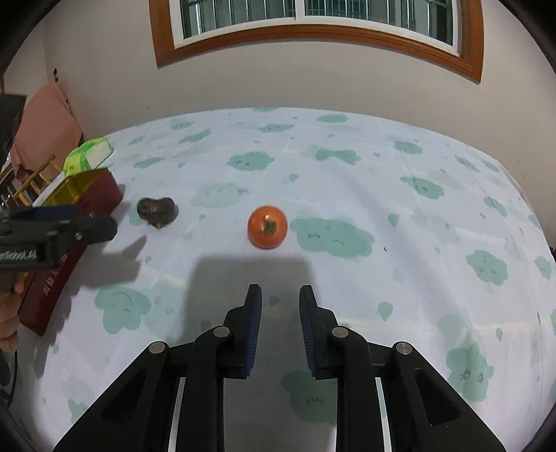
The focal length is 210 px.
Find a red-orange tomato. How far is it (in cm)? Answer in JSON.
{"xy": [267, 225], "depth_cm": 15.3}
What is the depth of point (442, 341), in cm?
10.5
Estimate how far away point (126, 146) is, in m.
0.396
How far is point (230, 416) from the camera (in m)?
0.089
